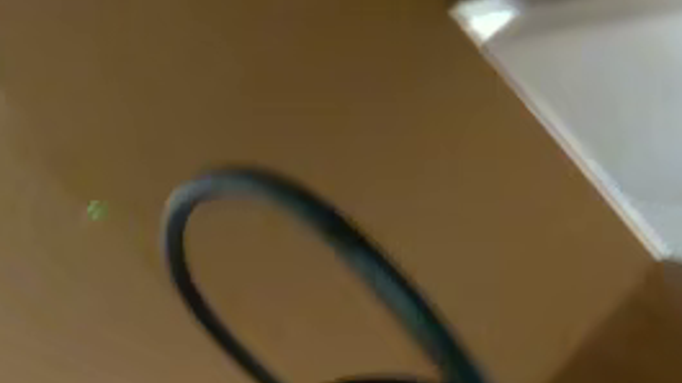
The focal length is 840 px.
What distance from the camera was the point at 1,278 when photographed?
0.806 m

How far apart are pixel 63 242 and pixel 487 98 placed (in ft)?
1.629

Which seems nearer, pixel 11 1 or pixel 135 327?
pixel 11 1

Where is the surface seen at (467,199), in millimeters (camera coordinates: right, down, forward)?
(141, 11, 985)

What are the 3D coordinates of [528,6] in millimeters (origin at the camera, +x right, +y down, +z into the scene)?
(185, -183, 893)

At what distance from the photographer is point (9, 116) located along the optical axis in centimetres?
80.0

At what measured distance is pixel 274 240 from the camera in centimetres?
90.5

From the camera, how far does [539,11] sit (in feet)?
2.874

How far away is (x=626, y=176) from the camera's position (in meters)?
0.996

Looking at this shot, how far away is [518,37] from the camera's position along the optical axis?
36.11 inches

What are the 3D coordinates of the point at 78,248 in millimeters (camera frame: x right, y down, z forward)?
(-269, 57, 832)

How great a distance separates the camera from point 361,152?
93.5 centimetres

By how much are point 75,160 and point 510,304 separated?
53.2 cm

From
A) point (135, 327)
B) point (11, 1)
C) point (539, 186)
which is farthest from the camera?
point (539, 186)

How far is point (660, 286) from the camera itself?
1.040 m

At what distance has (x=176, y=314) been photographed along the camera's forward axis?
0.872 metres

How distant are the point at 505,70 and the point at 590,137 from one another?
12.1cm

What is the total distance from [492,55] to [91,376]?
0.566m

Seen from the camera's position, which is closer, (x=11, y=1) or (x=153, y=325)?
(x=11, y=1)

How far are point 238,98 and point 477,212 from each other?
31.0 centimetres

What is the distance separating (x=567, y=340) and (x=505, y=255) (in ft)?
0.470

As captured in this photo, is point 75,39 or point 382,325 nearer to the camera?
point 75,39

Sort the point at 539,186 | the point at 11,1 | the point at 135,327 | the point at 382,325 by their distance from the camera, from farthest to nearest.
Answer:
the point at 539,186
the point at 382,325
the point at 135,327
the point at 11,1
